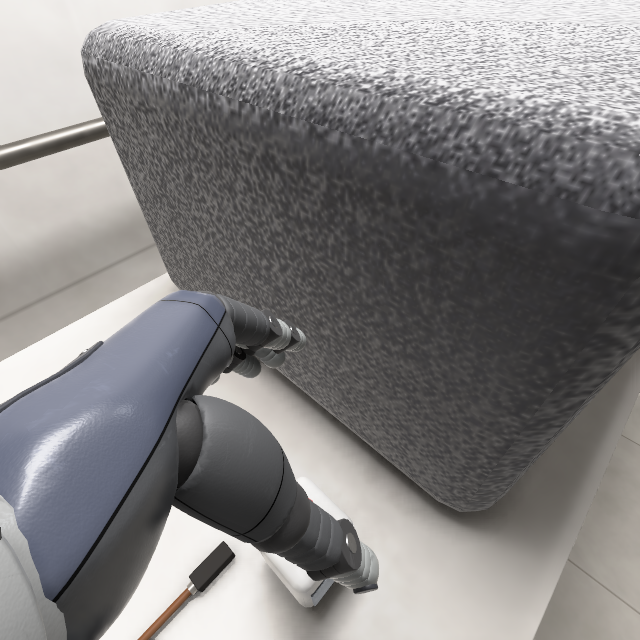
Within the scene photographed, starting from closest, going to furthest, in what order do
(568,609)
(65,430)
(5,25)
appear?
1. (65,430)
2. (5,25)
3. (568,609)

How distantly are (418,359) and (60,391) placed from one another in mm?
315

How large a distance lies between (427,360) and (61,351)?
0.754 meters

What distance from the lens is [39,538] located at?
0.057 meters

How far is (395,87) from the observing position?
26.9cm

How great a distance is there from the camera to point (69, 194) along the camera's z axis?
4.515 feet

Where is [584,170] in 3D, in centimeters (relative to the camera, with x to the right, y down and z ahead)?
(14.1, -8.0, 19.8)

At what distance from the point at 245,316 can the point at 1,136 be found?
1511 mm

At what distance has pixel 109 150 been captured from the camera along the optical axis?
4.600ft

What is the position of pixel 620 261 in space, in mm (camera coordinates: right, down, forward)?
(160, -31, 198)

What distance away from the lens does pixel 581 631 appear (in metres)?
1.113

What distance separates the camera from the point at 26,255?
4.495 ft

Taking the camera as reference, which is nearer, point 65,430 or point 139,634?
point 65,430

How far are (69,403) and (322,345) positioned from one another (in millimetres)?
409

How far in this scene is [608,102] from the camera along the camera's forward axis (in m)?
0.218

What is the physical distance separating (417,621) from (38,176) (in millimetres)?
1618

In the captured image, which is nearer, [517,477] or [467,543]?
[517,477]

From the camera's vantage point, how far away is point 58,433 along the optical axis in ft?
0.220

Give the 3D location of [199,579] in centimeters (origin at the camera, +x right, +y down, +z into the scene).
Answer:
(-15.1, 32.4, 46.5)

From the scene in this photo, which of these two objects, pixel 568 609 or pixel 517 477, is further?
pixel 568 609

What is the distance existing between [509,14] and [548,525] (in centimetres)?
65.5

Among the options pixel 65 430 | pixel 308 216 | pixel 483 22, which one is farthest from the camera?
pixel 483 22

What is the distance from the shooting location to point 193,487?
9.0 centimetres
